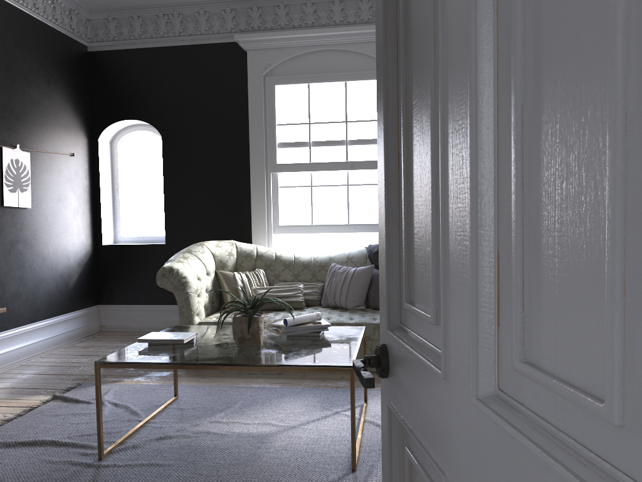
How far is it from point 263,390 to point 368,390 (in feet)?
2.68

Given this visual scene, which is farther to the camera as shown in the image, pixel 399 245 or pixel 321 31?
pixel 321 31

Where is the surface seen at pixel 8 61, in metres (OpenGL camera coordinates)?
(-3.06, 1.86, -5.45)

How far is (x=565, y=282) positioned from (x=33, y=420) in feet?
13.3

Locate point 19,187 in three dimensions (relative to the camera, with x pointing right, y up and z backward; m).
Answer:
(-3.01, 0.64, -5.55)

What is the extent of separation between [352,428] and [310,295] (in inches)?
112

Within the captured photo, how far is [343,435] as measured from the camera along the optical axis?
3.40m

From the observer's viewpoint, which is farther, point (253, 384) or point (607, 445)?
point (253, 384)

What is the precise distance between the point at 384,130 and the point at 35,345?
5.61 metres

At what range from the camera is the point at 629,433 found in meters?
0.48

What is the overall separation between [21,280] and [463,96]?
580cm

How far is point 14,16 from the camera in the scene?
5.53 meters

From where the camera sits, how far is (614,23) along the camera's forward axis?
0.47 meters

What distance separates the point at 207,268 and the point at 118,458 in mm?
2631

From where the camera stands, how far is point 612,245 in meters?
0.48

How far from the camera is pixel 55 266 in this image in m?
6.15

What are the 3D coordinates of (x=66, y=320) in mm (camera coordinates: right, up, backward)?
(-2890, -773, -6303)

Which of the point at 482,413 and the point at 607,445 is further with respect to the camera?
the point at 482,413

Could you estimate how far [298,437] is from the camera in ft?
11.1

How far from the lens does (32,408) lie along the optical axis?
4038mm

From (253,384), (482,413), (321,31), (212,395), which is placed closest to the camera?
(482,413)

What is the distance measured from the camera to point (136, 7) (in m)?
6.59

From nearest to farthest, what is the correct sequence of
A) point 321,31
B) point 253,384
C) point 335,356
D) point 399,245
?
point 399,245 < point 335,356 < point 253,384 < point 321,31
